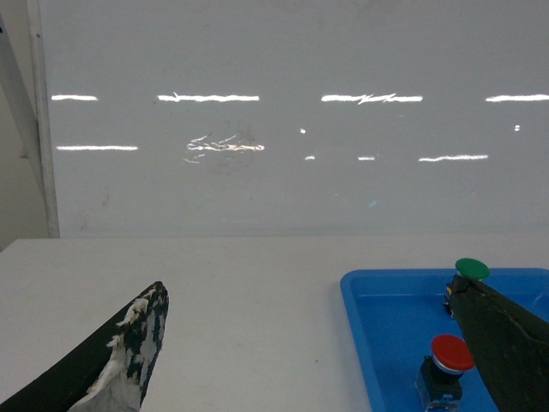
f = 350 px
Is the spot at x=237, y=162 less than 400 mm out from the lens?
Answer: no
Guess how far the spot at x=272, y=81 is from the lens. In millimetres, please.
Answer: I'd estimate 594 mm.
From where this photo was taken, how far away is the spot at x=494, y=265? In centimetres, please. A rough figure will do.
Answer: Around 55 cm.
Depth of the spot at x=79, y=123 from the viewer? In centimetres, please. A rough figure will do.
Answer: The camera is 60 cm from the spot at x=79, y=123.
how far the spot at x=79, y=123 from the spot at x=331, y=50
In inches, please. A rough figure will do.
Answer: It's about 18 in.
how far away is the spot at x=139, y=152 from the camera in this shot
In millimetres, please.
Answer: That's 614 mm.
